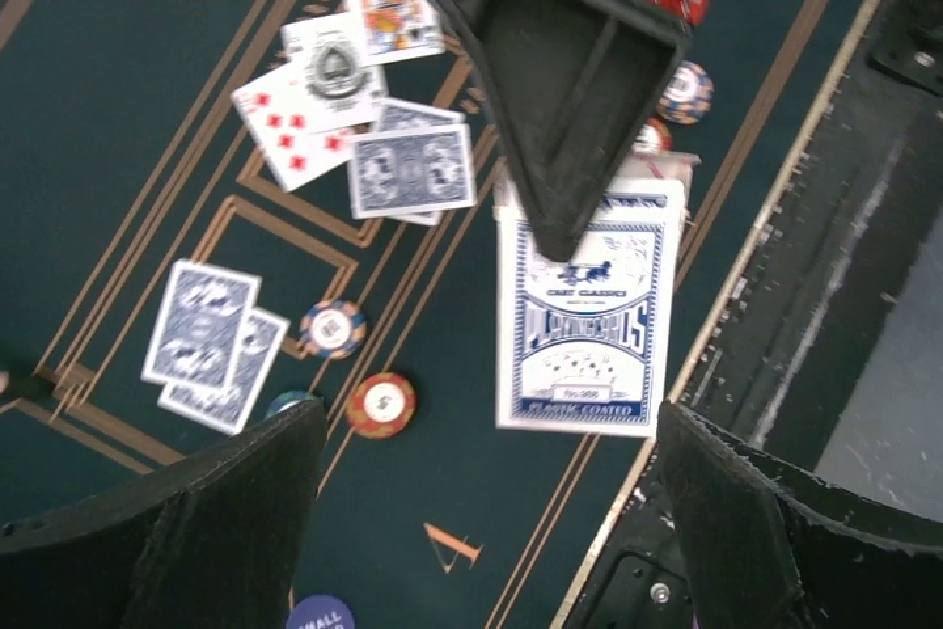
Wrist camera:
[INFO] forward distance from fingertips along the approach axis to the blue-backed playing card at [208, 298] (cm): 20.1
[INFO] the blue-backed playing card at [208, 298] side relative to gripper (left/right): left
